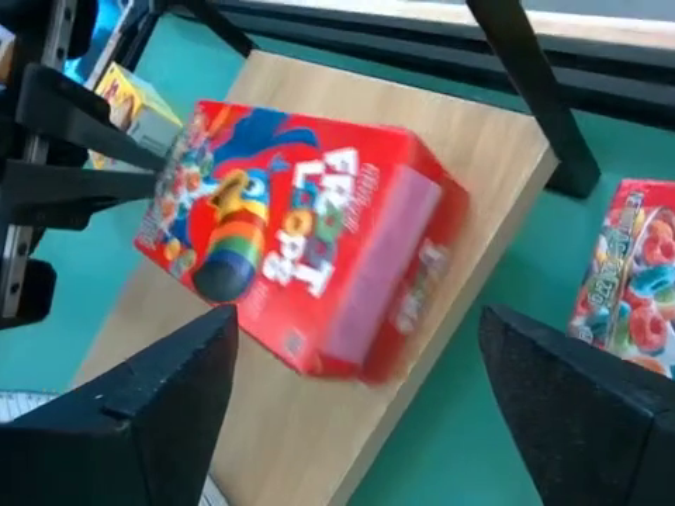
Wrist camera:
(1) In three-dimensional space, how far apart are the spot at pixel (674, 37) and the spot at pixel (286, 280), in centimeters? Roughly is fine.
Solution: 16
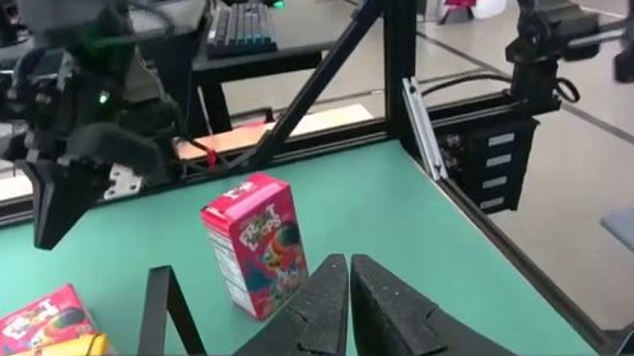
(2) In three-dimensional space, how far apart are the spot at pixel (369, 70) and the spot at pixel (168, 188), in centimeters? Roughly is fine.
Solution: 296
